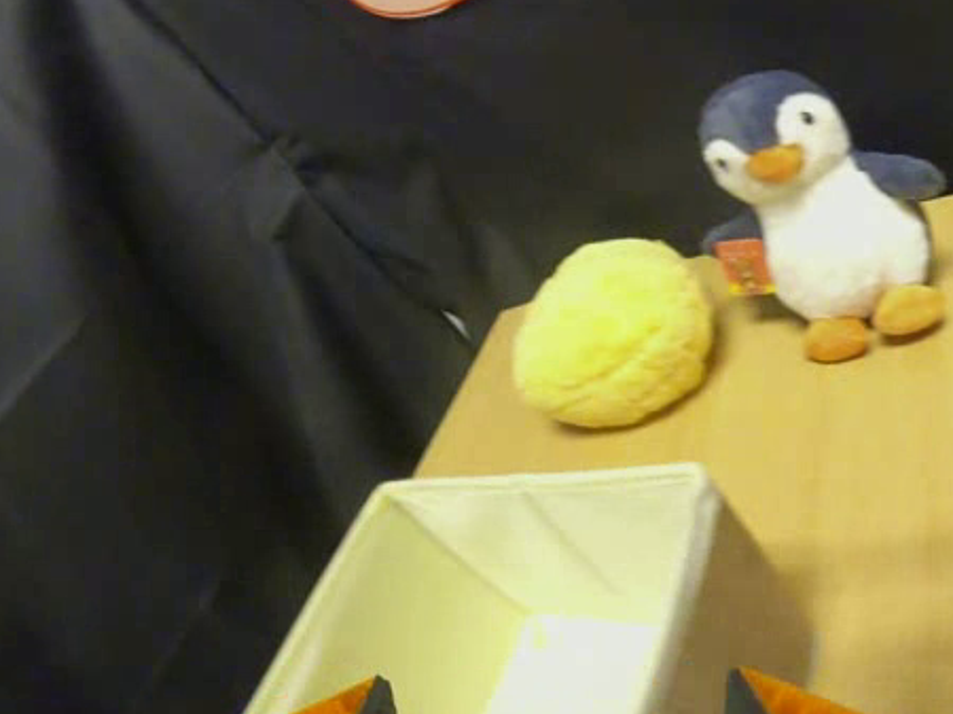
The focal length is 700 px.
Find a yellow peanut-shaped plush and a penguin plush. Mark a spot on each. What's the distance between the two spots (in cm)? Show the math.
Yellow peanut-shaped plush: at (615, 337), depth ≈ 48.5 cm
Penguin plush: at (839, 231), depth ≈ 42.4 cm
Gap in the image plane ≈ 16.7 cm
Depth gap = 48.5 - 42.4 = 6.1 cm
Distance = sqrt(gap in the image plane^2 + depth gap^2) = sqrt(16.7^2 + 6.1^2) = 17.8 cm
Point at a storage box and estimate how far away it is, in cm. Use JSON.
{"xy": [558, 602], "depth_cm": 40.0}
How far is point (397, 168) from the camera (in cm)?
89.5
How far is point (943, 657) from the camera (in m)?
0.282
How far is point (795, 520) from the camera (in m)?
0.398
